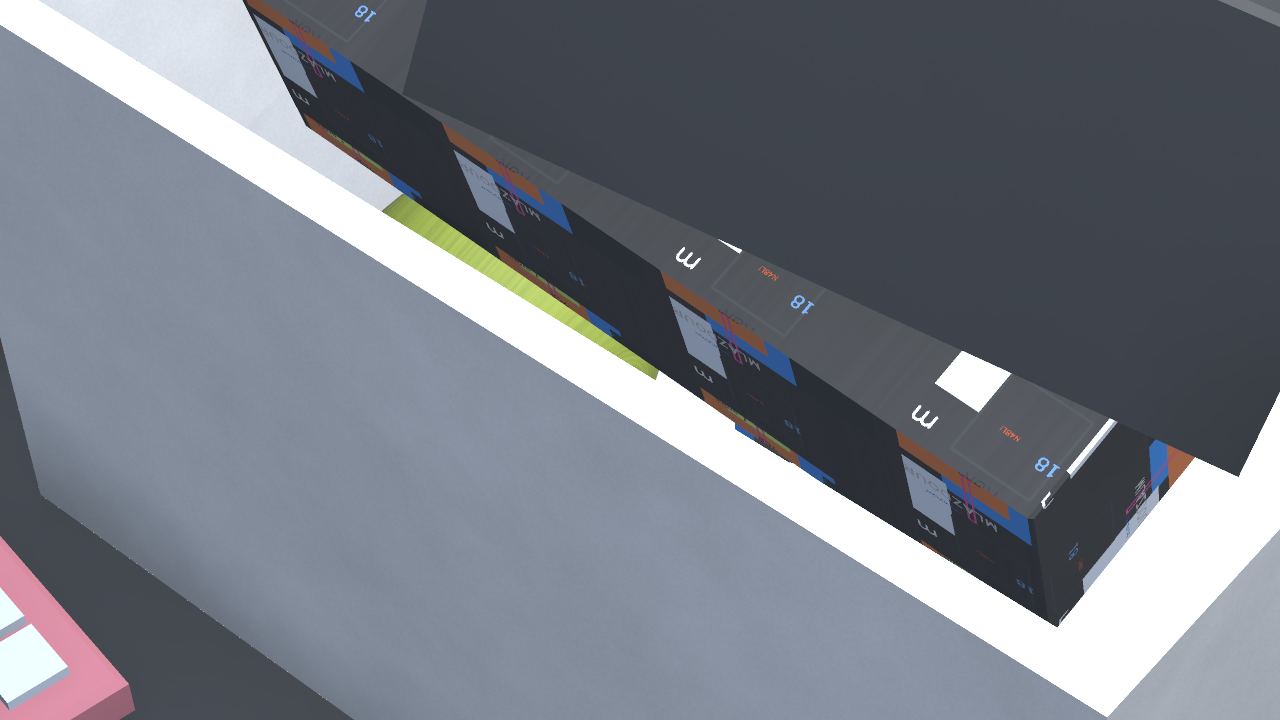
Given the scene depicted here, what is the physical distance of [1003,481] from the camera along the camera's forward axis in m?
0.611

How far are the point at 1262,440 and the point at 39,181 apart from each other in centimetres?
30.4

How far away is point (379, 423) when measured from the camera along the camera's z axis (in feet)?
2.103

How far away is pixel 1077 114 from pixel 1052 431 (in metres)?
0.068

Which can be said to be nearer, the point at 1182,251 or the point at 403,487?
the point at 1182,251

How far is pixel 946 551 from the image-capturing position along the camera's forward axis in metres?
0.661

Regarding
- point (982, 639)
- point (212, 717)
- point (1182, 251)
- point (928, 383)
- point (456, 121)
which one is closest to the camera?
point (982, 639)

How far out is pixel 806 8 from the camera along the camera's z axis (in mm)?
588

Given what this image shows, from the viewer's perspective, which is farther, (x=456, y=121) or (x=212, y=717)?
(x=212, y=717)

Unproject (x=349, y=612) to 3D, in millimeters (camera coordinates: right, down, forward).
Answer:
(-64, 55, 706)

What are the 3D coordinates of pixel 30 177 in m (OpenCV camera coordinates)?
(-0.129, -0.039, 0.683)

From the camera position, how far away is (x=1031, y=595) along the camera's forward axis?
2.112ft

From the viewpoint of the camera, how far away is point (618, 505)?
59.5 centimetres

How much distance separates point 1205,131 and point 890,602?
0.102 m

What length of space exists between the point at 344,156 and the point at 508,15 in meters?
0.197

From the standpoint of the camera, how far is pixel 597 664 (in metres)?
0.640

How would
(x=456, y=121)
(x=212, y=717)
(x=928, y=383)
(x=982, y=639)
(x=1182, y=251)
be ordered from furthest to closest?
(x=212, y=717) > (x=456, y=121) > (x=928, y=383) > (x=1182, y=251) > (x=982, y=639)

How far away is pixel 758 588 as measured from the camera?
57.8cm

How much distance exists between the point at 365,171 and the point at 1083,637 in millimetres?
216

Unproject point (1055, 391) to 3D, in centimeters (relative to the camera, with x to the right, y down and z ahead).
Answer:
(7.9, 0.6, 60.8)

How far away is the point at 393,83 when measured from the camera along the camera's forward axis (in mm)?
675

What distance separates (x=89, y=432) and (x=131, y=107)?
13.3 cm

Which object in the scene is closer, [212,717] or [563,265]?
[563,265]
